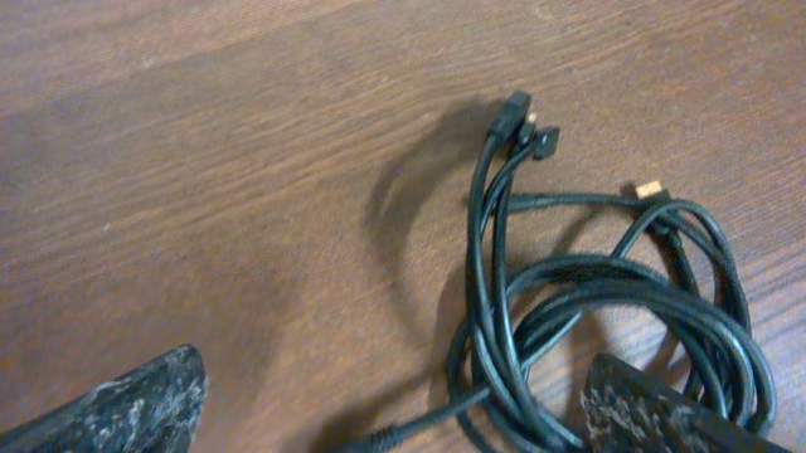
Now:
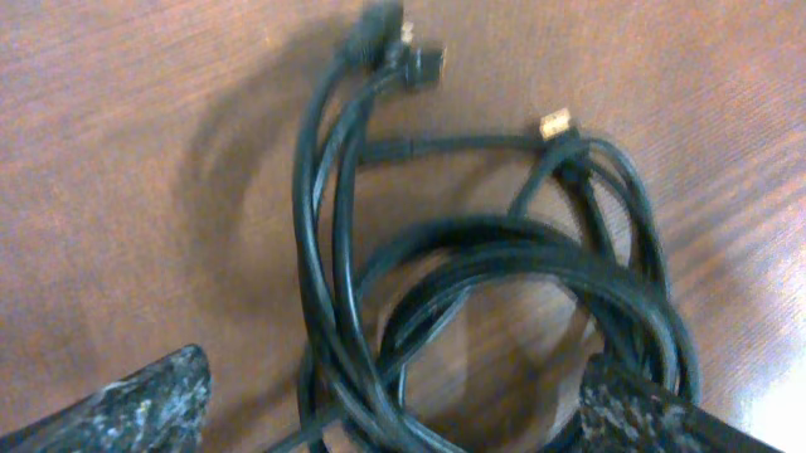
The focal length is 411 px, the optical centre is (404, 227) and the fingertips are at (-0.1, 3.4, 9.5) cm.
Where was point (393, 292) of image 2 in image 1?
[516, 311]
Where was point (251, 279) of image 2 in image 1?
[412, 290]
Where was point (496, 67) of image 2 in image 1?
[600, 138]
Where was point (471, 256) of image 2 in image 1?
[581, 286]
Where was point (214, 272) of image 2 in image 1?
[388, 283]
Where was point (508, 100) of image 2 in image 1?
[609, 165]
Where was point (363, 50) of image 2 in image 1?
[507, 130]
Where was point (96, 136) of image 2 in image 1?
[311, 182]
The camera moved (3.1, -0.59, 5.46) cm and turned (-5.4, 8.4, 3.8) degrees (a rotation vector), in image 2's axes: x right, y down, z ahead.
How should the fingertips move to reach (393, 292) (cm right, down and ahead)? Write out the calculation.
Match in image 1: (516, 311)
Lens distortion: small
Corrected for the turn = (516, 311) rotated by (5.4, -8.4, -3.8) degrees = (456, 264)
Disparity in x = 456 - 393 = 63 px
Pixels from centre = 456 - 404 = 52 px
Depth = (focal length * move right - pixels from centre * move ahead) / disparity = (411 * 3.1 - 52 * 5.46) / 63 = (1274.1 - 283.92) / 63 = 990.18 / 63 = 15.7 cm
Right of the camera = (x - centre x) * depth / focal length = (393 - 404) * 15.7 / 411 = -0.4 cm
Down from the camera = (y - centre y) * depth / focal length = (292 - 227) * 15.7 / 411 = 2.5 cm
From the fingertips = (right, down, depth) - fingertips = (-0.4, 2.5, 15.7) - (-0.1, 3.4, 9.5) = (-0.3, -0.9, 6.2) cm
Is that point where the fingertips would close? no
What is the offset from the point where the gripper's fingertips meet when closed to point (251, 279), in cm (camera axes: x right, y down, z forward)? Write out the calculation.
Match in image 1: (412, 290)
Lens distortion: small
Corrected for the turn = (412, 290) rotated by (5.4, -8.4, -3.8) degrees = (355, 252)
Disparity in x = 355 - 251 = 104 px
Pixels from centre = 355 - 404 = -49 px
Depth = (focal length * move right - pixels from centre * move ahead) / disparity = (411 * 3.1 - (-49) * 5.46) / 104 = (1274.1 - (-267.54)) / 104 = 1541.64 / 104 = 14.8 cm
Right of the camera = (x - centre x) * depth / focal length = (251 - 404) * 14.8 / 411 = -5.5 cm
Down from the camera = (y - centre y) * depth / focal length = (279 - 227) * 14.8 / 411 = 1.9 cm
From the fingertips = (right, down, depth) - fingertips = (-5.5, 1.9, 14.8) - (-0.1, 3.4, 9.5) = (-5.4, -1.5, 5.3) cm
Is that point where the fingertips would close? no
